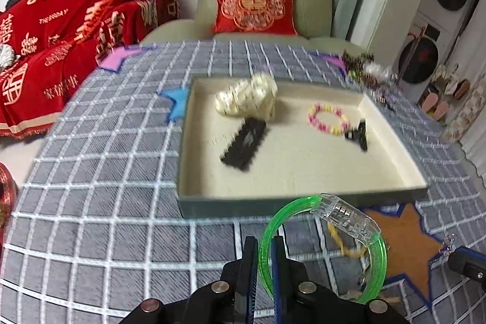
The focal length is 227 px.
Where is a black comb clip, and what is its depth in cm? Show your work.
Location: (245, 145)
Opposite edges: (234, 137), (257, 150)
Span in pixels = √((257 − 234)² + (150 − 137)²) = 26 px
Real span ≈ 3.1 cm
Depth = focal length × real span ÷ span in pixels = 227 × 3.1 ÷ 26 = 27.1 cm
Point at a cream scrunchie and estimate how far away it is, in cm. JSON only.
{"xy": [248, 99], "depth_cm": 24.7}
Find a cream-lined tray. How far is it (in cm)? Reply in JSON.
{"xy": [300, 168], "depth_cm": 25.0}
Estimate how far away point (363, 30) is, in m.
1.039
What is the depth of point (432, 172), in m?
0.308
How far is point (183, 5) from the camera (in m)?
1.172
